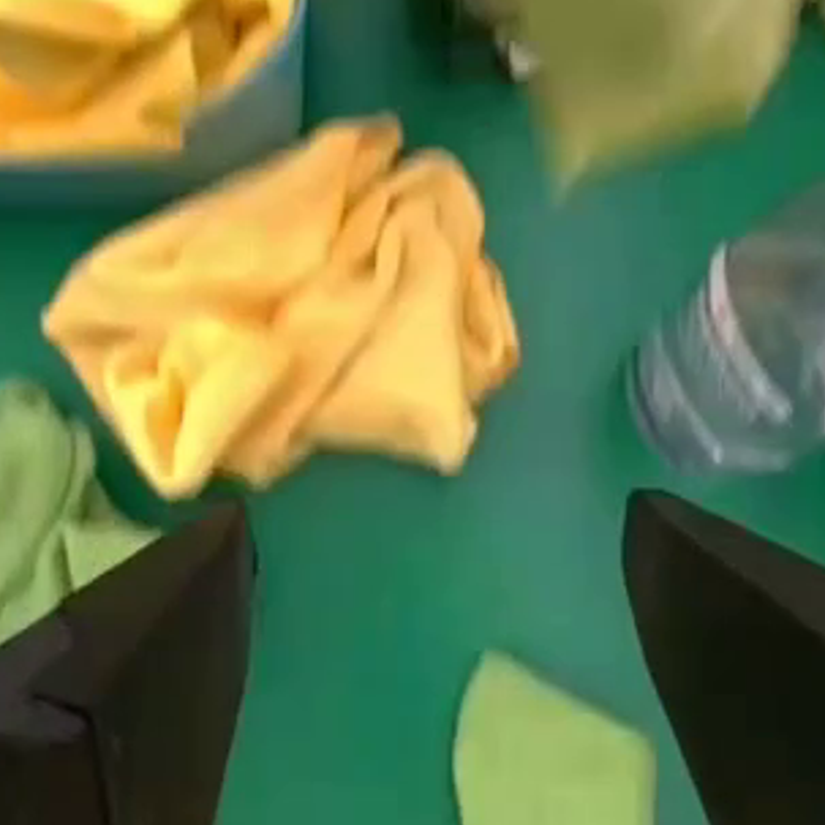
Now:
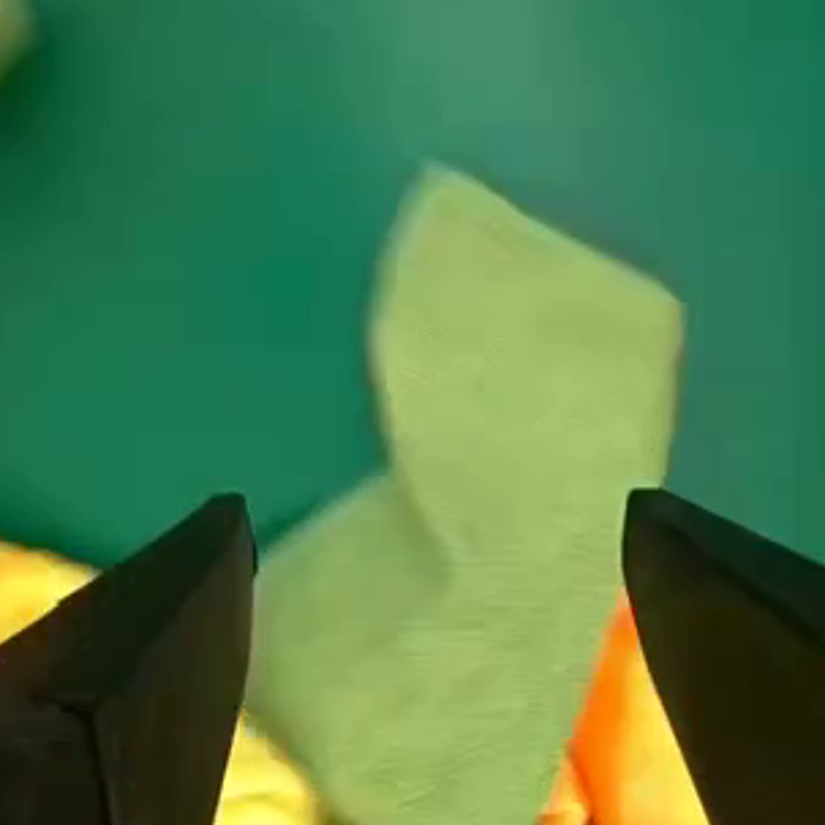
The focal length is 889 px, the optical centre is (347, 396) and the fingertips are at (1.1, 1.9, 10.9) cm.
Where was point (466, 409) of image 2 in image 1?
[514, 814]
